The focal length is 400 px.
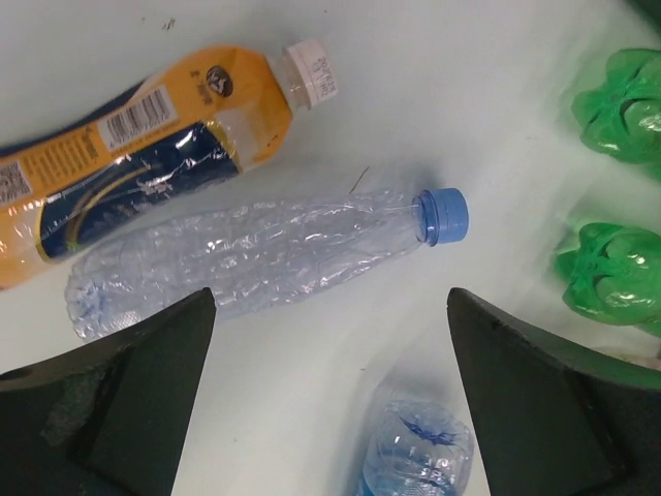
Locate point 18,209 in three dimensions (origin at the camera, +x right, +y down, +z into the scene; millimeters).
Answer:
(-139, -18, 175)

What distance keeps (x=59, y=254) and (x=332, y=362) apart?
16.9 cm

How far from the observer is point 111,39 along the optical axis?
223 mm

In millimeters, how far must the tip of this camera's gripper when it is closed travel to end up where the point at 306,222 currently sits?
110

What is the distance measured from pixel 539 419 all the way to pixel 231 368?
216 mm

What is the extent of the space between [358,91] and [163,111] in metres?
0.12

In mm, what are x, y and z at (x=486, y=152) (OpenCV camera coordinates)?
(97, -63, 256)

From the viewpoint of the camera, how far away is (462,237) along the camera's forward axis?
0.760 feet

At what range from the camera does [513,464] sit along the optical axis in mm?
96

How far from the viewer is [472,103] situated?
249 millimetres

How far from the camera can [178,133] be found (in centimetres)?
17.6

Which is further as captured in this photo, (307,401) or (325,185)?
(307,401)

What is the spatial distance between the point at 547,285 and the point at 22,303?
0.34m

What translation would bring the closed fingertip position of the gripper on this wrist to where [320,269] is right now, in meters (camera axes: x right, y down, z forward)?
(-0.007, -0.006, 0.109)

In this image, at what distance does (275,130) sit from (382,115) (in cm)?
8.0

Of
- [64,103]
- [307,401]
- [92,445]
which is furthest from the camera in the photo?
[307,401]

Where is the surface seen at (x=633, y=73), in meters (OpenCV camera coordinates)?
(0.157, -0.093, 0.209)

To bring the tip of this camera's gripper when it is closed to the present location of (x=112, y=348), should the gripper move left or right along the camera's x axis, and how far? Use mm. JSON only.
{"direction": "left", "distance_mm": 49}

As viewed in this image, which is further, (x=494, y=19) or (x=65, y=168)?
(x=494, y=19)

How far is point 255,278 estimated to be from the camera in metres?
0.26

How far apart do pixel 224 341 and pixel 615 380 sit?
0.23m

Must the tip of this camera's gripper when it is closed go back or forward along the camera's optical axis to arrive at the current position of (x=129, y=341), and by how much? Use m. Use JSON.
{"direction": "back", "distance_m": 0.053}

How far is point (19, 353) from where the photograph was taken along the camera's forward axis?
250 mm

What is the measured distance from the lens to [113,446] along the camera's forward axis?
83mm

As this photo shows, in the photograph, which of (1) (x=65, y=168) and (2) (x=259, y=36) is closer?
(1) (x=65, y=168)

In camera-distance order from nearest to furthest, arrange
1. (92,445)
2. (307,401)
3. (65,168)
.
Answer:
(92,445) → (65,168) → (307,401)

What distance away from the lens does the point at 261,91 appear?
18.7 centimetres
